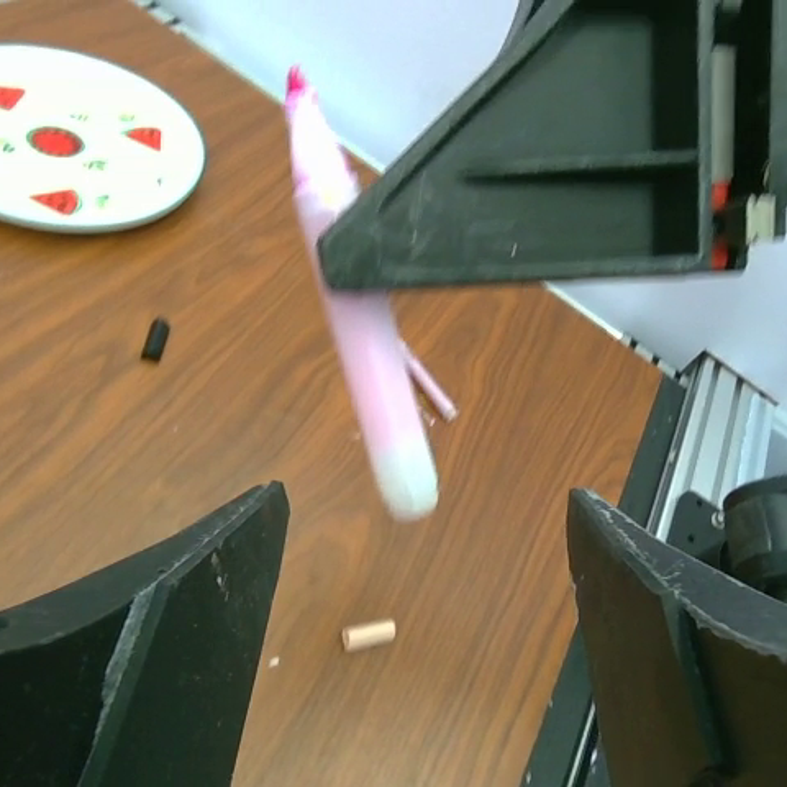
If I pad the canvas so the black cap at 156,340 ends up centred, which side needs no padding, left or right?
right
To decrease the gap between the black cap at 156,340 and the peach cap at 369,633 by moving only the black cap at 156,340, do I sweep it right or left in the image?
right
